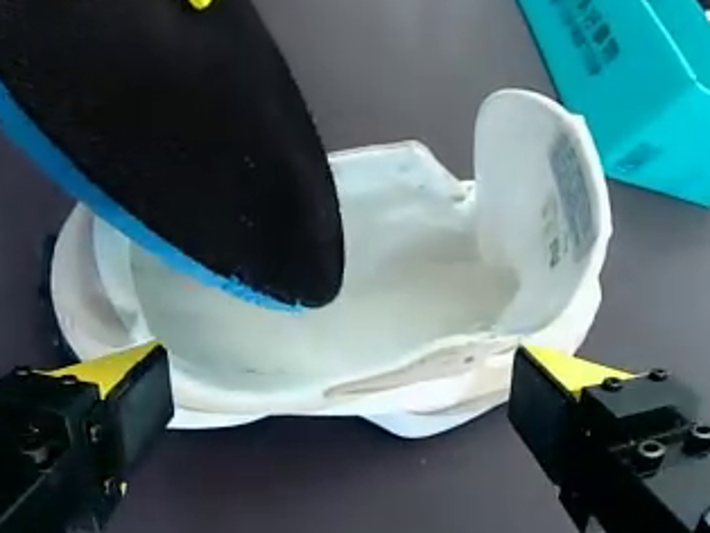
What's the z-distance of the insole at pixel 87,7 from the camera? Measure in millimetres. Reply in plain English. Looking through the camera, the insole at pixel 87,7 is about 52 millimetres away.
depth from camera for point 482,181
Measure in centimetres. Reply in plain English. Seen from the camera, point 482,181 lies at a depth of 17.2 centimetres.
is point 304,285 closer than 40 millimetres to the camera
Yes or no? no
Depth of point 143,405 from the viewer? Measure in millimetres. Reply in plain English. Point 143,405 appears at a camera distance of 94 millimetres.
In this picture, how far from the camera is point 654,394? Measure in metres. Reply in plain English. Point 654,394 is at a depth of 0.074 metres.
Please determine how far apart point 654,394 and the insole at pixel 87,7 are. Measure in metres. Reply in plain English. distance from point 654,394 to the insole at pixel 87,7 is roughly 0.114 metres
